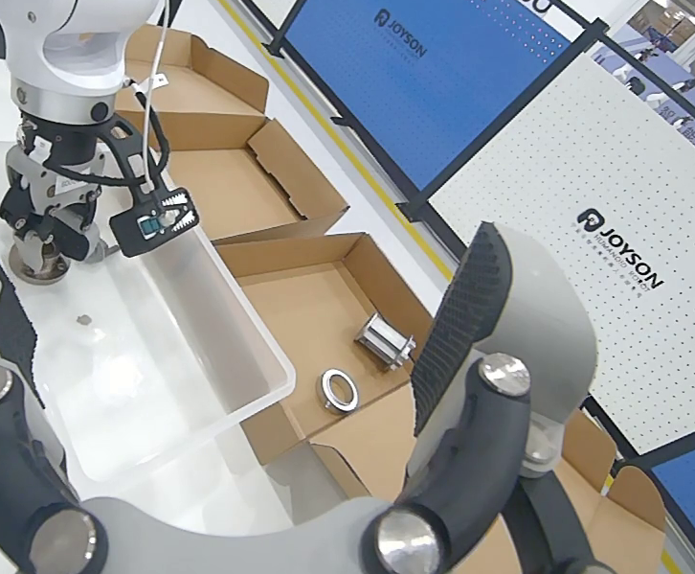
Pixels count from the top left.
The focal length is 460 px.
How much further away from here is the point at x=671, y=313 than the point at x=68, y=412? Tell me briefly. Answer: Looks like 52.0 centimetres.
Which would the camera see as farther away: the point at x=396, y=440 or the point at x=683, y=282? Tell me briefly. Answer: That would be the point at x=683, y=282.
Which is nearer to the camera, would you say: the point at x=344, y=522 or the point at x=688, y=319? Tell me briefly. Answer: The point at x=344, y=522, I think.
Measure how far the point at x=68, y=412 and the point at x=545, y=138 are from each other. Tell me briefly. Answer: About 90.2 centimetres, straight-line.
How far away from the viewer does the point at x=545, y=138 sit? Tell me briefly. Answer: Depth: 90.7 centimetres.
